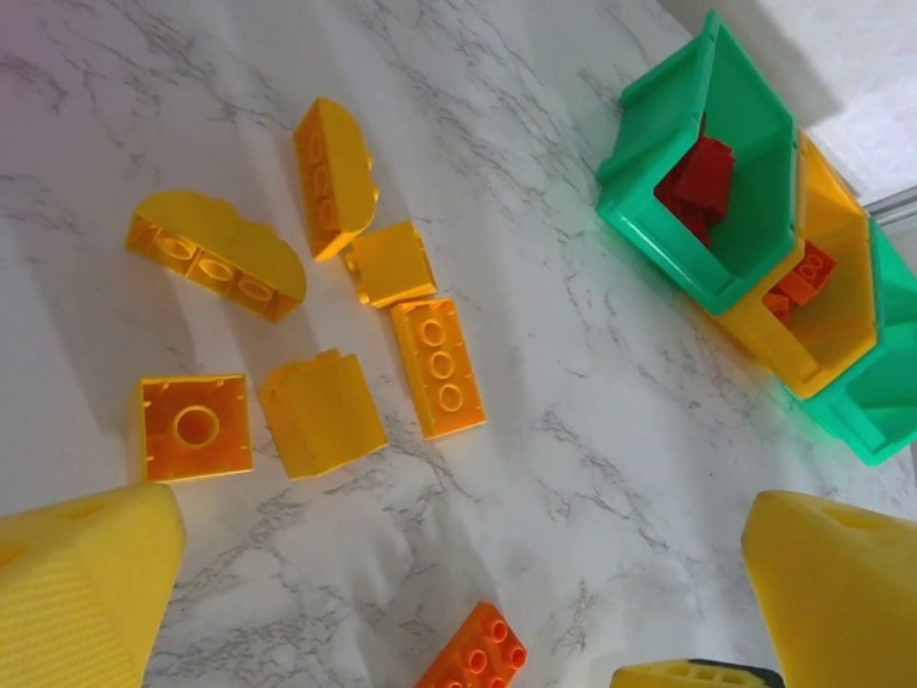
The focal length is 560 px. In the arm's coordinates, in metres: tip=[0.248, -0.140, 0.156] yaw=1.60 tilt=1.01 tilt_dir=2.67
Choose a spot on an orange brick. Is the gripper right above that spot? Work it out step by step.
Orange brick: at (473, 657)
Going straight down, the gripper lands at: (225, 518)
Gap right in the picture ≈ 0.106 m
Gap up in the picture ≈ -0.056 m
Picture right, in the arm's axes = (cos(yaw), sin(yaw)) = (cos(1.60), sin(1.60)) = (-0.029, 1.000)
Picture up, in the arm's axes = (-sin(yaw), cos(yaw)) = (-1.000, -0.029)
Move = gap right * picture right + gap up * picture up = 0.106 * (-0.029, 1.000) + (-0.056) * (-1.000, -0.029) = (0.053, 0.108) m
Target = tip + move = (0.248, -0.140) + (0.053, 0.108) = (0.301, -0.032) m
Length of the move = sqrt(0.053^2 + 0.108^2) = 0.120 m
Lined up (within 0.02 m)? 0.120 >= 0.02, so no
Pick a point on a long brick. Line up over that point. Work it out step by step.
Long brick: at (437, 366)
Going straight down, the gripper lands at: (225, 518)
Gap right in the picture ≈ 0.086 m
Gap up in the picture ≈ 0.072 m
Picture right, in the arm's axes = (cos(yaw), sin(yaw)) = (cos(1.60), sin(1.60)) = (-0.029, 1.000)
Picture up, in the arm's axes = (-sin(yaw), cos(yaw)) = (-1.000, -0.029)
Move = gap right * picture right + gap up * picture up = 0.086 * (-0.029, 1.000) + 0.072 * (-1.000, -0.029) = (-0.074, 0.084) m
Target = tip + move = (0.248, -0.140) + (-0.074, 0.084) = (0.174, -0.056) m
Length of the move = sqrt((-0.074)^2 + 0.084^2) = 0.112 m
Lined up to begin with (within 0.02 m)? 0.112 >= 0.02, so no
